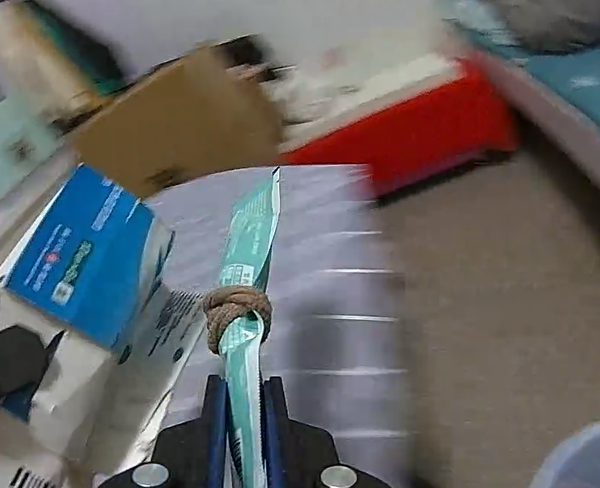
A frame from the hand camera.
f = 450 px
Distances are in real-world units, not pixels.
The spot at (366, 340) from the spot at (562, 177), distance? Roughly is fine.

The spot at (562, 177) lies at a distance from the spot at (366, 340) of about 54 inches.

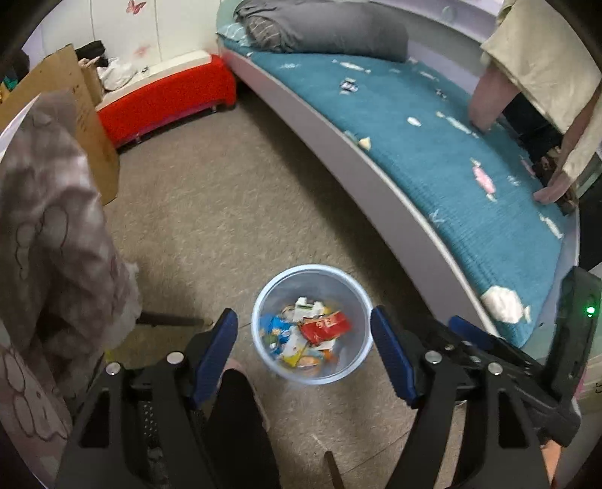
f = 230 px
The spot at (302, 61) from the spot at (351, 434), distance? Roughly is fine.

The spot at (351, 434) lies at a distance from the spot at (302, 61) of about 53 inches.

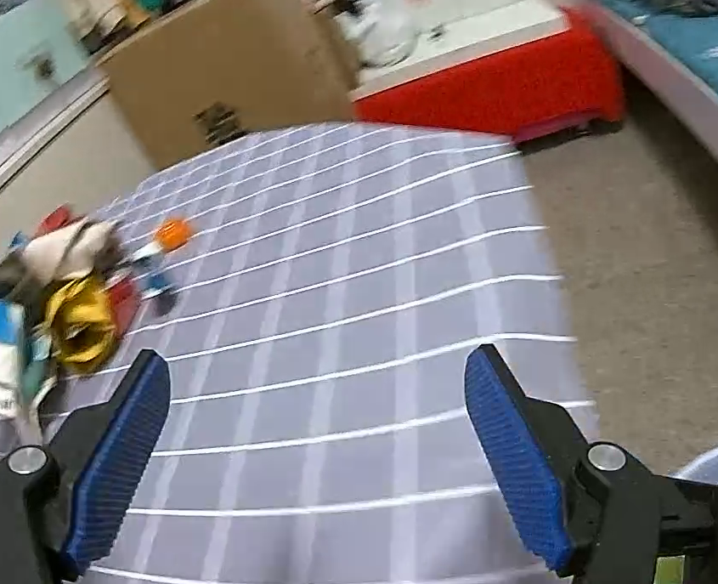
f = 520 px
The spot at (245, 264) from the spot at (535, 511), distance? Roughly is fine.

The spot at (535, 511) lies at a distance from the spot at (245, 264) of about 11 inches.

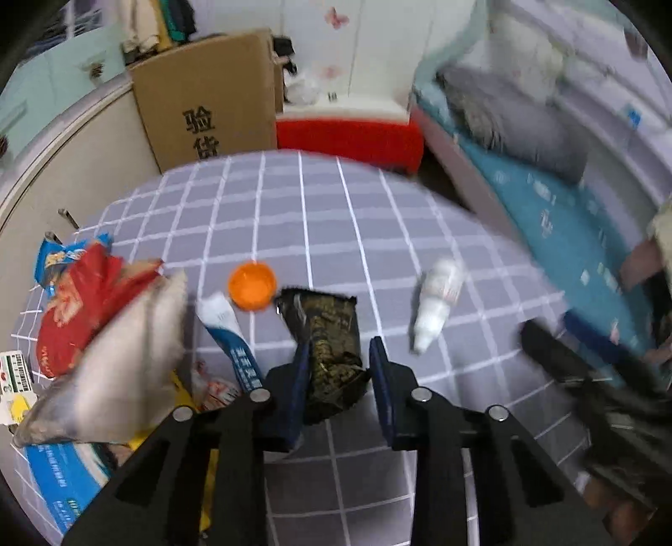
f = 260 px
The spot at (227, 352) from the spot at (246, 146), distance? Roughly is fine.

The spot at (246, 146) lies at a distance from the spot at (227, 352) of about 34 inches.

